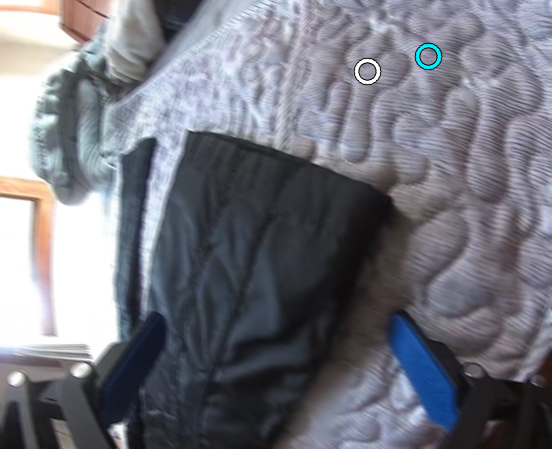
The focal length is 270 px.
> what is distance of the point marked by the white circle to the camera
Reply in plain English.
Its depth is about 11.0 centimetres.
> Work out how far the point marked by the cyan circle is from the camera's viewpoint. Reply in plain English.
The camera is 8.7 centimetres from the point marked by the cyan circle.
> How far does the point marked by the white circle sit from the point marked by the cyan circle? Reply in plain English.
roughly 3.2 centimetres
